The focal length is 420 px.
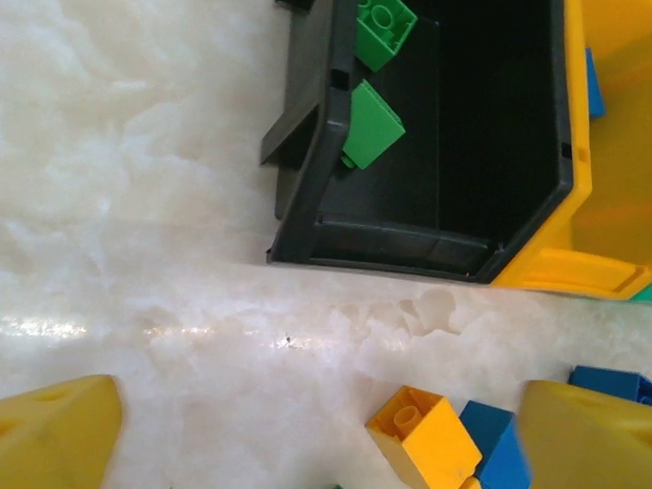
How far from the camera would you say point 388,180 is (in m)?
0.233

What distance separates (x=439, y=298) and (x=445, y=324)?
0.016 meters

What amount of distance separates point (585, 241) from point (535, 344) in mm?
81

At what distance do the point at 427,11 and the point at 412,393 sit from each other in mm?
227

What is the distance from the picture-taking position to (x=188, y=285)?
18.1 centimetres

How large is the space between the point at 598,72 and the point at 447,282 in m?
0.192

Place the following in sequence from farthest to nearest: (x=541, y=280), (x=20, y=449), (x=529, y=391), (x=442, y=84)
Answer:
(x=442, y=84), (x=541, y=280), (x=529, y=391), (x=20, y=449)

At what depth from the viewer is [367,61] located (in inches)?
9.10

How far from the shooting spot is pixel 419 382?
0.748ft

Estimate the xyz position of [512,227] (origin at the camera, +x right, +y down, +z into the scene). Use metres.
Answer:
(0.088, -0.008, 0.197)

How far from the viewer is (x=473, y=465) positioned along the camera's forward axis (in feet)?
0.647

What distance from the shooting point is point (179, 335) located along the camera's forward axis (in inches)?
6.95

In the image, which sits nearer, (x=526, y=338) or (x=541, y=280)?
(x=541, y=280)

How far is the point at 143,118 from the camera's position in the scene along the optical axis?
183 mm

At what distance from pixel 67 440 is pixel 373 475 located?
0.172 meters

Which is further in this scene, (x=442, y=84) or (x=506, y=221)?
(x=442, y=84)

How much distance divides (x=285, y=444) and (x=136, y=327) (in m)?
0.086

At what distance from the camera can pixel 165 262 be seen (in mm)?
178

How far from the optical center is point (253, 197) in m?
0.200

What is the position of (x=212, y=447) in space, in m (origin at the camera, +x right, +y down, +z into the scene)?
(-0.049, 0.088, 0.176)

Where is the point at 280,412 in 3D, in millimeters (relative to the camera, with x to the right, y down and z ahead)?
(-21, 79, 192)

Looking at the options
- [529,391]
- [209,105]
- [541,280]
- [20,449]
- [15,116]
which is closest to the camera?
[20,449]

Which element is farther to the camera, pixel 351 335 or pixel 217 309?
pixel 351 335
